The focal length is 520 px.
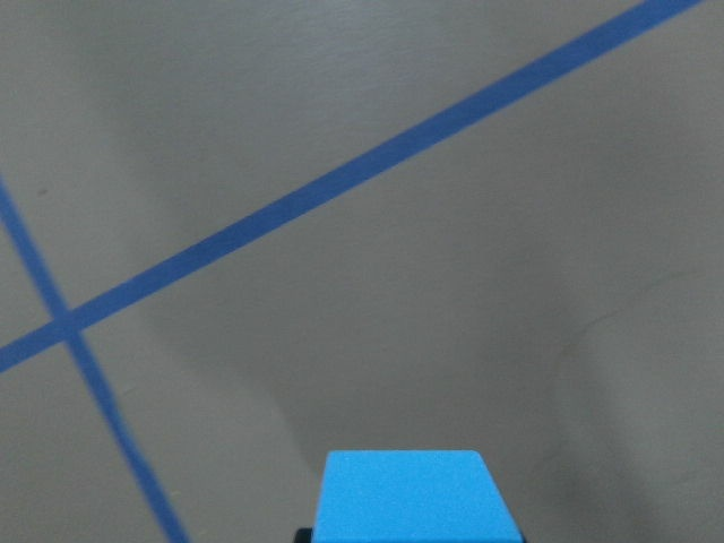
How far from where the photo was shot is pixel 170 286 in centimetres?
24.1

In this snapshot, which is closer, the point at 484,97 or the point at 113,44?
the point at 484,97

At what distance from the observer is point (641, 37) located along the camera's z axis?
205mm

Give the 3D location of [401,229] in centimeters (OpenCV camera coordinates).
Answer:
(1.7, -1.7, 22.4)

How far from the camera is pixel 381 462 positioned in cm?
14.9

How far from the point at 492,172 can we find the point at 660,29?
0.084 meters

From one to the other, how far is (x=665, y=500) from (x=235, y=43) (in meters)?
0.269

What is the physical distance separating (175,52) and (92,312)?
0.128 metres

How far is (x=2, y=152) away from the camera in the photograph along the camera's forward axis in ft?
0.842

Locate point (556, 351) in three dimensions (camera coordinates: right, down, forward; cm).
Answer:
(8.1, 3.4, 21.8)

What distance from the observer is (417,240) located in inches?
8.78

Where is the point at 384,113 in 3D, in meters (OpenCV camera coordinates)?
(0.009, -0.066, 0.222)

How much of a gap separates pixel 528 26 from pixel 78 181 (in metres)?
0.213

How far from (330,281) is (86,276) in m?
0.122

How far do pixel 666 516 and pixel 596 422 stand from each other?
0.160 feet

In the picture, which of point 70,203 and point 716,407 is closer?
point 716,407

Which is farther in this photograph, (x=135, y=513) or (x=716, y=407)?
(x=135, y=513)

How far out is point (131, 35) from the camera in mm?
243

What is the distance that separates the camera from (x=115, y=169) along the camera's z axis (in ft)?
0.814

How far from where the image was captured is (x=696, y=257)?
208mm

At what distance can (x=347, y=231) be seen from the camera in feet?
0.747
